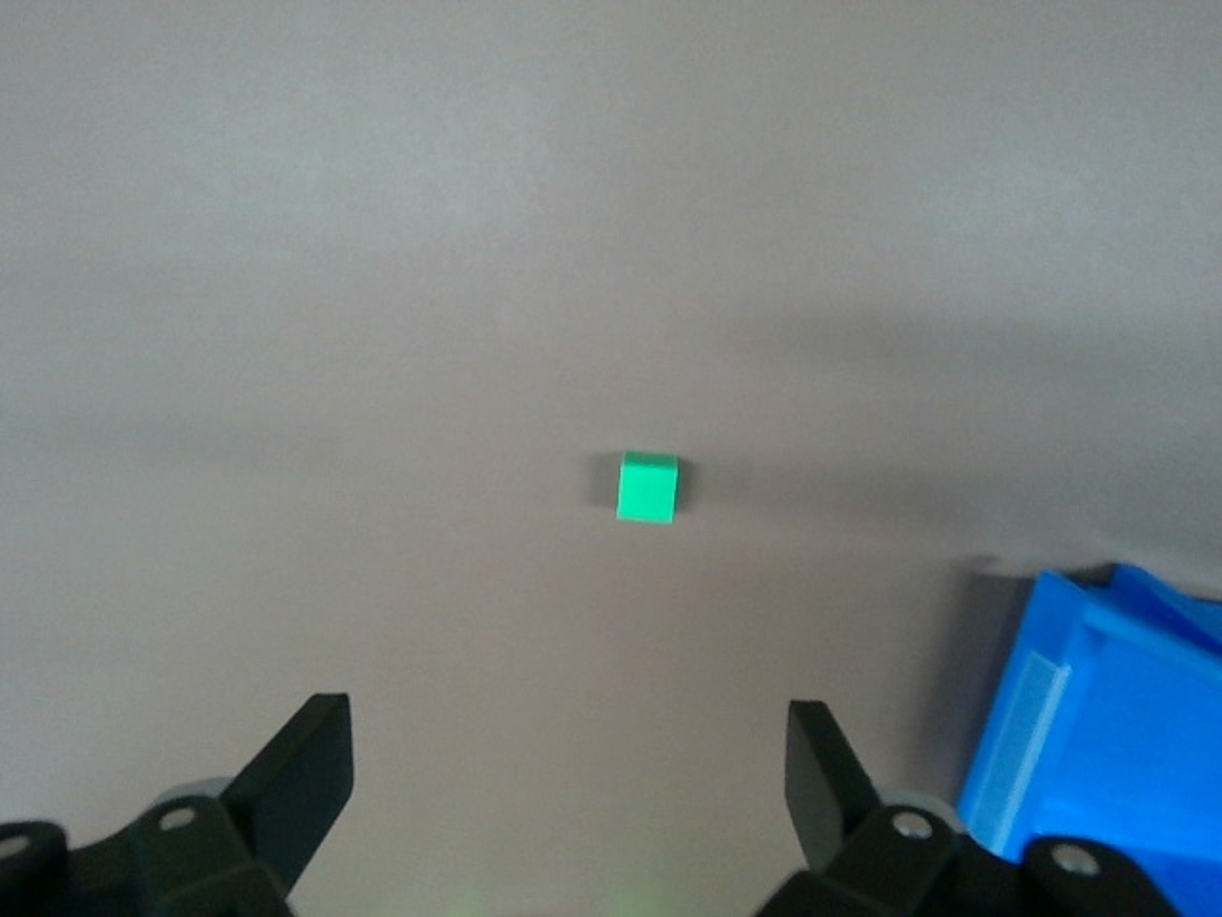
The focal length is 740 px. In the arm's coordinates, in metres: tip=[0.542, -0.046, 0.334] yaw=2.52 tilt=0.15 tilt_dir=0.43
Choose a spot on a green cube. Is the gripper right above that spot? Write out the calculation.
Green cube: at (646, 476)
Where the gripper would land: (638, 452)
Offset right in the image ≈ 0.005 m
Offset up in the image ≈ -0.011 m
Image right, in the arm's axes = (cos(yaw), sin(yaw)) = (cos(2.52), sin(2.52)) = (-0.813, 0.582)
Image up, in the arm's axes = (-sin(yaw), cos(yaw)) = (-0.582, -0.813)
Move = offset right × image right + offset up × image up = 0.005 × (-0.813, 0.582) + (-0.011) × (-0.582, -0.813) = (0.002, 0.012) m
New position = tip + move = (0.542, -0.046) + (0.002, 0.012) = (0.544, -0.034) m
Distance to move = √(0.002² + 0.012²) = 0.012 m
Lined up (within 0.02 m)? 0.012 < 0.02, so yes
